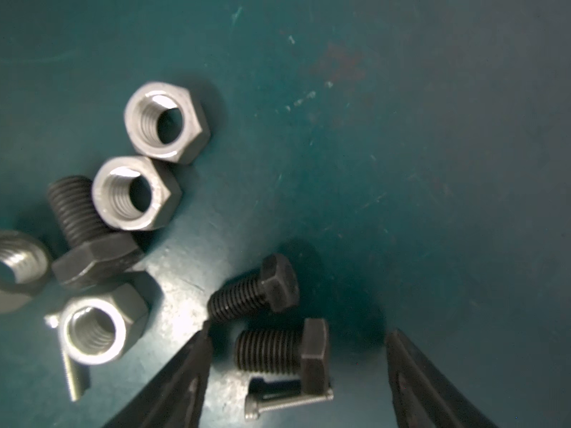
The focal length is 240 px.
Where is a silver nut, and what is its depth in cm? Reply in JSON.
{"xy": [101, 326], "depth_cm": 9.5}
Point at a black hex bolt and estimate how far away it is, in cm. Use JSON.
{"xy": [268, 290], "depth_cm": 8.5}
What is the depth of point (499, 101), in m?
0.10
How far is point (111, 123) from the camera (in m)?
0.10
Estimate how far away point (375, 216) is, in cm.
10.0
